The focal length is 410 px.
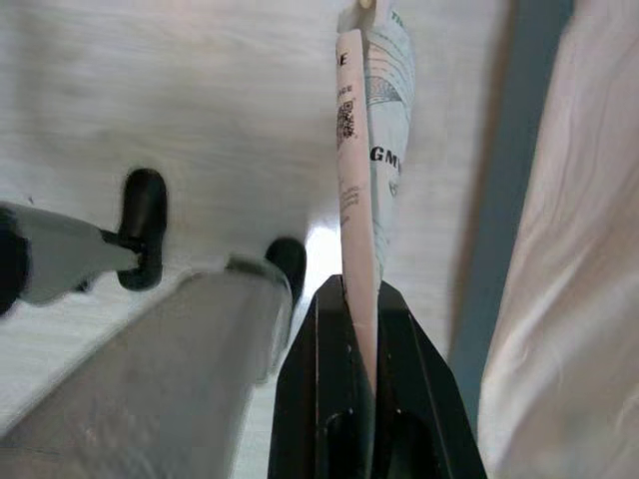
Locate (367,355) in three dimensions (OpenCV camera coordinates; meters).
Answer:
(0.009, 0.022, 0.074)

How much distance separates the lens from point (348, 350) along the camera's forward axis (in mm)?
70

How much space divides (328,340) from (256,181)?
0.56m

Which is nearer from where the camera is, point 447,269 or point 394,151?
point 394,151

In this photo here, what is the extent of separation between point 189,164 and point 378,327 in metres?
0.59

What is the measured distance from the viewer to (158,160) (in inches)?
24.11

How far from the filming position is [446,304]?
57.4 centimetres

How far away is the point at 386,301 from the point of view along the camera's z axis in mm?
81

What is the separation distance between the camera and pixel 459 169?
1.887 ft

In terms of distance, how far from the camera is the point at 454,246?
0.58 m

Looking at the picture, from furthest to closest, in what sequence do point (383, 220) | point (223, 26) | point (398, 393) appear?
1. point (223, 26)
2. point (383, 220)
3. point (398, 393)

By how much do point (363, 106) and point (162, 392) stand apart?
0.11 meters

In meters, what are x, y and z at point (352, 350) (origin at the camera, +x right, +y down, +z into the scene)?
(0.006, 0.021, 0.072)

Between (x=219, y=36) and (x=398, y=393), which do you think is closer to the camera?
(x=398, y=393)

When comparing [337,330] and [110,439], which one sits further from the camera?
[110,439]

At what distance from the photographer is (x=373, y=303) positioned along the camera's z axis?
0.08 m

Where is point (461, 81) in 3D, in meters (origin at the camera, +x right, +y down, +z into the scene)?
(0.200, -0.213, 0.561)

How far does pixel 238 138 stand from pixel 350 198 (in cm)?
55.0

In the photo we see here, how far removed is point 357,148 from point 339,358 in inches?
2.02

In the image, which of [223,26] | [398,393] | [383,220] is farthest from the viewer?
[223,26]

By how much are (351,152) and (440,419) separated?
61 millimetres

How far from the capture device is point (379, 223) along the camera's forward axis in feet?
0.30

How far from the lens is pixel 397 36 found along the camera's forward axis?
12.7 centimetres
